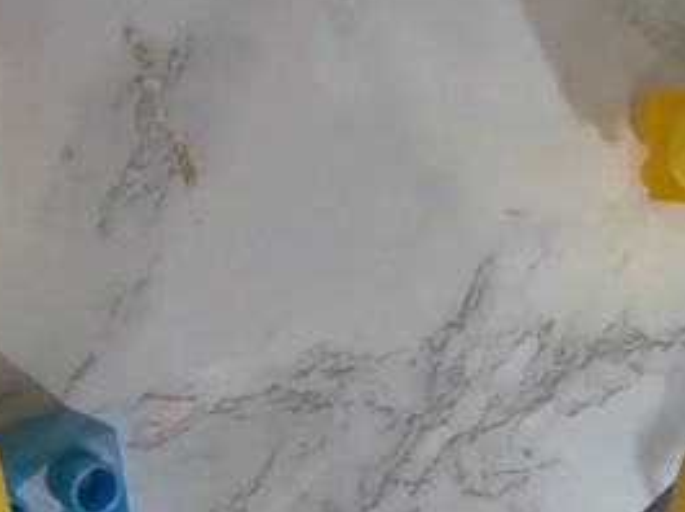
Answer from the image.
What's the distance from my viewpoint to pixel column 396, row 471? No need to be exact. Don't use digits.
Ten inches.
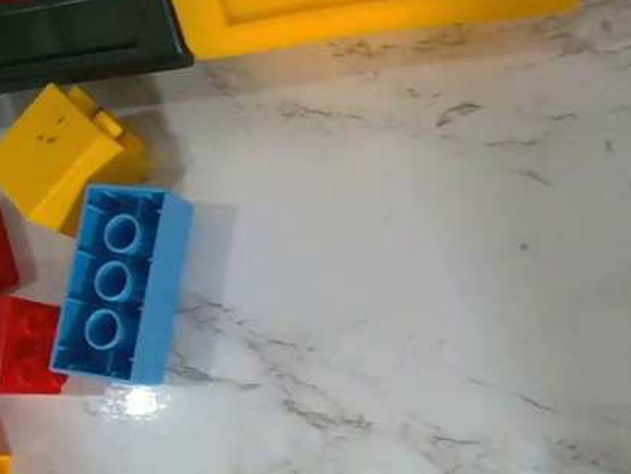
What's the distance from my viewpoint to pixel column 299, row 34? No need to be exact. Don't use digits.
Eight inches.
